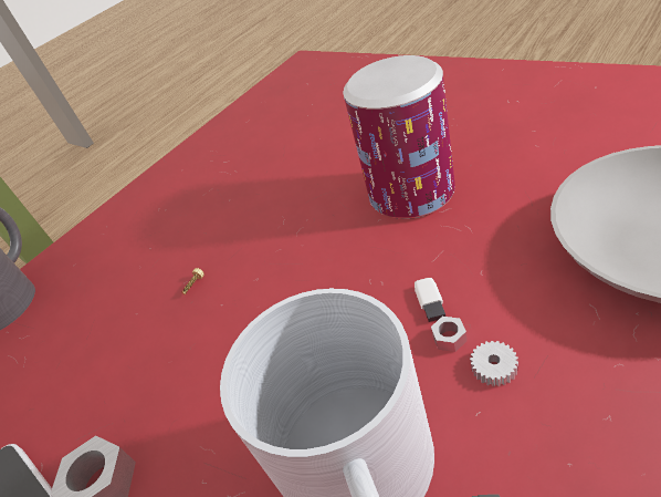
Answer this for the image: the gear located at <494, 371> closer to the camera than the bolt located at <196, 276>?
Yes
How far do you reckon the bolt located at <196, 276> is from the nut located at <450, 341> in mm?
221 millimetres
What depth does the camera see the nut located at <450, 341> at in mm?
326 millimetres
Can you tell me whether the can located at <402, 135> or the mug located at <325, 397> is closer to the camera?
The mug
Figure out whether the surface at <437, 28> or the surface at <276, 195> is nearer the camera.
The surface at <276, 195>
